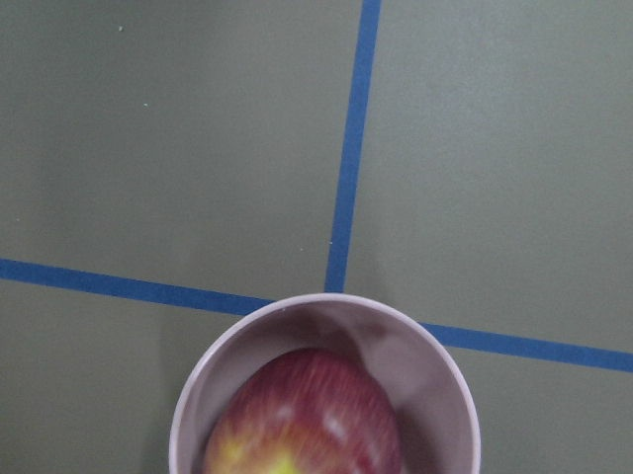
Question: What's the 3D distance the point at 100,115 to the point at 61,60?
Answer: 37 mm.

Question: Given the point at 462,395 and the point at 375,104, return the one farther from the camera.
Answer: The point at 375,104.

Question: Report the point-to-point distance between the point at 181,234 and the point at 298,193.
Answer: 66 mm.

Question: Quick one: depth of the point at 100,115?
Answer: 245 mm.

